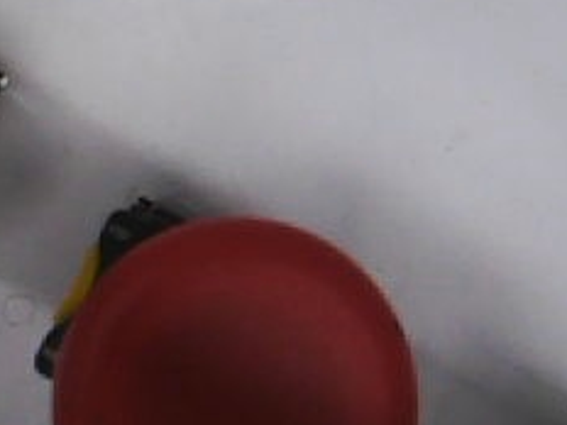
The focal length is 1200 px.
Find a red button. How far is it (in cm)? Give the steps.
Position in the image: (233, 401)
Endpoints: (54, 406), (416, 406)
Size in pixels = 416 - 54 = 362 px
Actual size ≈ 3.8 cm
Depth = focal length * actual size / size in pixels = 1200 * 3.8 / 362 = 12.6 cm
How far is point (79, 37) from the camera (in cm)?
20.2
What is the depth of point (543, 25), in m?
0.210
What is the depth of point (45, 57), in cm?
20.1
